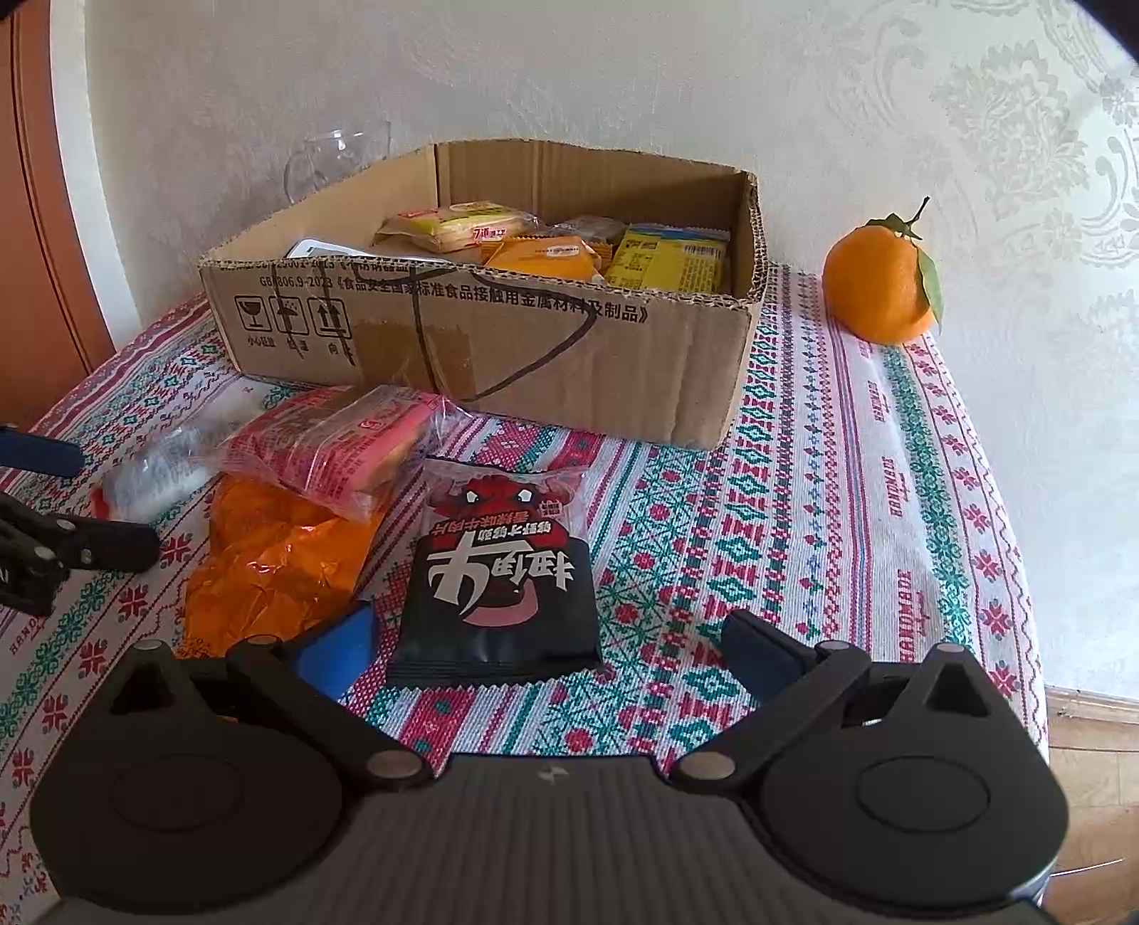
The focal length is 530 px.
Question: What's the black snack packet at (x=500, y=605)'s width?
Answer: I'd put it at 5.2cm.

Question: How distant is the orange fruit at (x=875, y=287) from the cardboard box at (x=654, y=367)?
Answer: Around 21.6cm.

